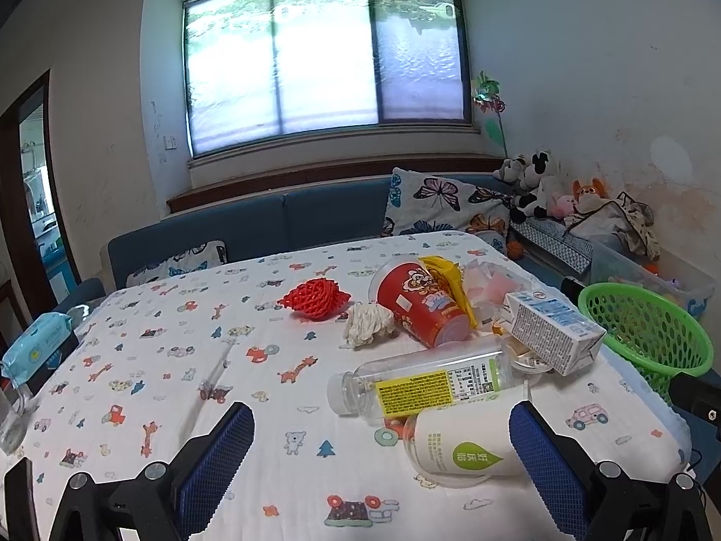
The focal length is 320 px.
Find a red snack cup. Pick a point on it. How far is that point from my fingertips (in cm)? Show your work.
Where the fingertips would meet: at (378, 398), depth ≈ 13.1 cm
Red snack cup: at (403, 287), depth ≈ 37.5 cm
Ahead = object depth - fingertip depth = 37.5 - 13.1 = 24.4 cm
Right of the fingertips ≈ 3.0 cm
Down from the fingertips ≈ -6.9 cm
Distance = √(ahead² + right² + down²) = √(24.4² + 3.0² + (-6.9)²) = 25.5 cm
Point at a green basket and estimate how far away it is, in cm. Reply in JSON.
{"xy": [648, 347], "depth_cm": 45.7}
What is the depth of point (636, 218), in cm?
81.3
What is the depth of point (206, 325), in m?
0.467
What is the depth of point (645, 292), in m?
0.444
